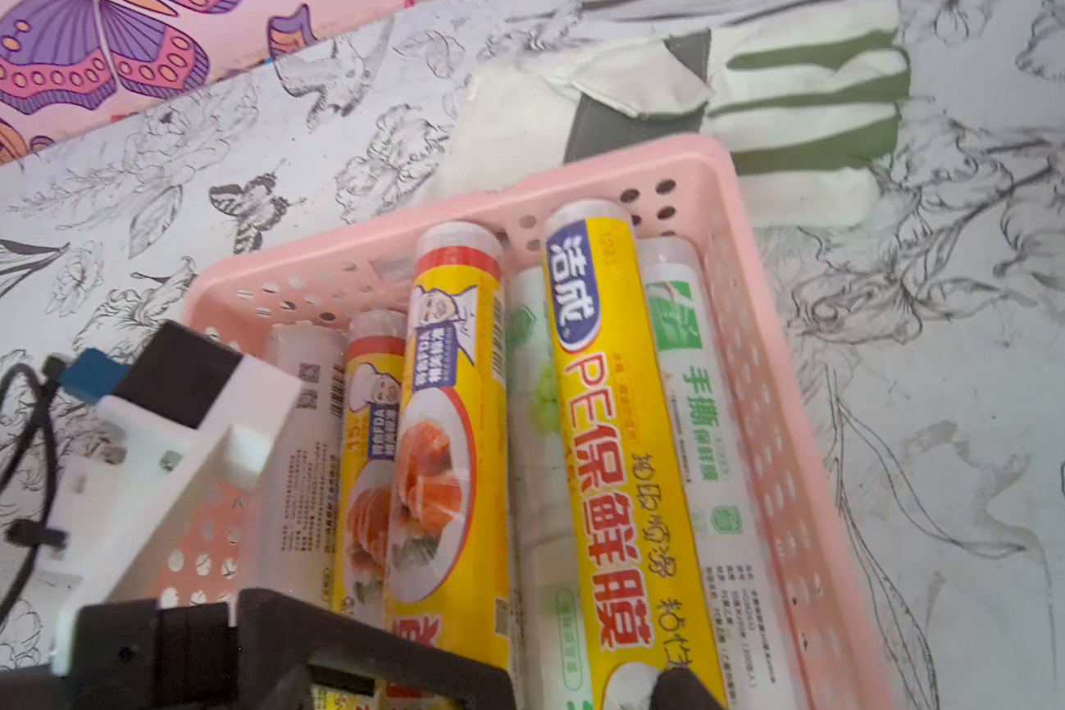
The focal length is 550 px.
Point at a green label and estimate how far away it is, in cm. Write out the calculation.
Position in the image: (671, 303)
Edge pixels: (666, 281), (680, 349)
Size in pixels = sqrt((680 - 666)^2 + (349 - 281)^2) = 69 px
True size: about 2.9 cm
Depth = focal length * true size / size in pixels = 550 * 2.9 / 69 = 23.1 cm
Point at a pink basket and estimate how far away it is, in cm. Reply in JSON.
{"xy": [343, 272], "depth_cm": 27.2}
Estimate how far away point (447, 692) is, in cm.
14.0
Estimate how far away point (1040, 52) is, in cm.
27.7
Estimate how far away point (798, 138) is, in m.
0.285
